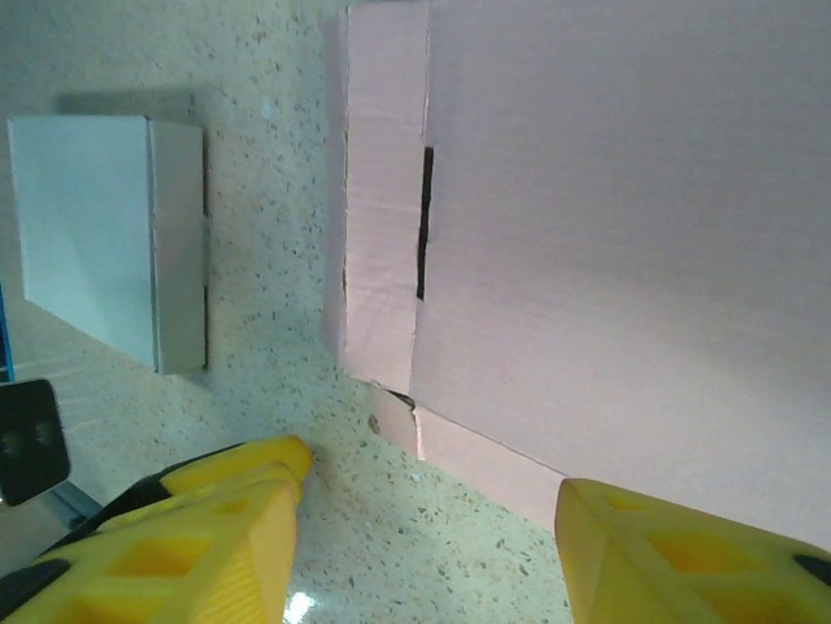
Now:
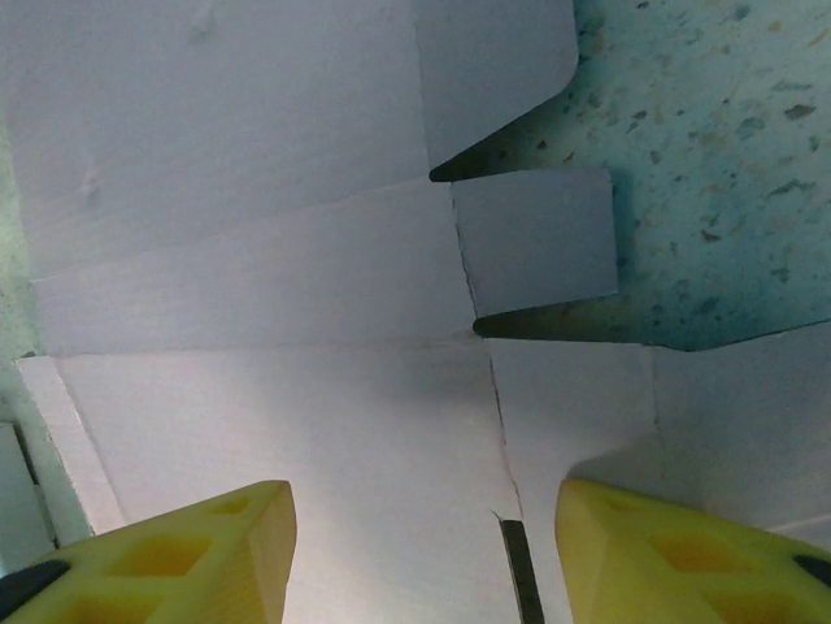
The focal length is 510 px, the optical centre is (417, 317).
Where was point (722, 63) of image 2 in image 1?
out of view
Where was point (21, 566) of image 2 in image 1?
[172, 301]
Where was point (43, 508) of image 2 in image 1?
[205, 246]
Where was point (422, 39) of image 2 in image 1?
out of view
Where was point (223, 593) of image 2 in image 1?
on the gripper
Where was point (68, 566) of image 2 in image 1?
on the gripper
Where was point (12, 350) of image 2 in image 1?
[243, 27]
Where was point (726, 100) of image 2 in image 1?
out of view
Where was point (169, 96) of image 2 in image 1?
out of view
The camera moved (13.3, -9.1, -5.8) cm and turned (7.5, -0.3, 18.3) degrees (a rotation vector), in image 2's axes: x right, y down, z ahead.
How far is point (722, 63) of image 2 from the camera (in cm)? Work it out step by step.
In image 1: out of view, so can't triangulate
Estimated depth ≈ 8.4 cm
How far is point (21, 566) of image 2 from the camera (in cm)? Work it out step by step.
In image 1: (172, 301)
Lens distortion: small
Without the rotation = (172, 301) rotated by (-7.5, 0.3, -18.3) degrees = (190, 445)
Shift in x = 190 - 21 = 169 px
Pixels from centre = 190 - 417 = -227 px
Depth = (focal length · move right - pixels from centre · move ahead) / shift = (510 · 13.3 - (-227) · (-5.8)) / 169 = (6783 - 1316.6) / 169 = 5466.4 / 169 = 32.3 cm
